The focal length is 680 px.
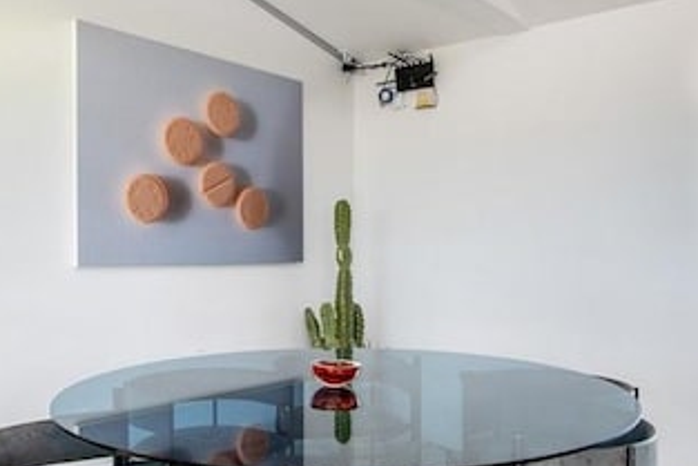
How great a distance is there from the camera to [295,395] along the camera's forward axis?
1.99m

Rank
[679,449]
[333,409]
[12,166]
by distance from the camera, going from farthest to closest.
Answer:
1. [679,449]
2. [12,166]
3. [333,409]

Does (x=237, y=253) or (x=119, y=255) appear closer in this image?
(x=119, y=255)

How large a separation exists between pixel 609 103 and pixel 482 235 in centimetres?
94

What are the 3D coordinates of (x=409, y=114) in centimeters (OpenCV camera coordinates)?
(36, -70, 410)

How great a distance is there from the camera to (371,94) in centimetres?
426

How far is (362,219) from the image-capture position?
14.0 ft

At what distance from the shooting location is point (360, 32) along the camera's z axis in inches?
153

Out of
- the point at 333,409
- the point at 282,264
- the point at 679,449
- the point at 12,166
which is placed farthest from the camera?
the point at 282,264

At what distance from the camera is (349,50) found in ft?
13.6

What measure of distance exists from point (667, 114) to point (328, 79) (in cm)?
189

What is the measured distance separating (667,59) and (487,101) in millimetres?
930

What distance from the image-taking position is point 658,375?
321cm

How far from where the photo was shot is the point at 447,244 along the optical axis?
392 centimetres

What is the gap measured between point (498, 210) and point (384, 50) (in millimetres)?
1196

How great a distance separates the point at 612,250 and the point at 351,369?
6.08ft

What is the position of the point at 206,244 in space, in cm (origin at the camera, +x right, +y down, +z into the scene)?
(-69, 6, 329)

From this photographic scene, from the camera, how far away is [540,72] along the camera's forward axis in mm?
3610

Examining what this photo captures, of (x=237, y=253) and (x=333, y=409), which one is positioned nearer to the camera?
(x=333, y=409)

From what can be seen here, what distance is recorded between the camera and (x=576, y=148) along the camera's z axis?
11.4 ft

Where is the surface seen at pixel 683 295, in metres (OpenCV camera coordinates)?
(1.56, 0.29, 3.16)

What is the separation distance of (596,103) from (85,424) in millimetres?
2812

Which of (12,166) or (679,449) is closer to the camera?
(12,166)
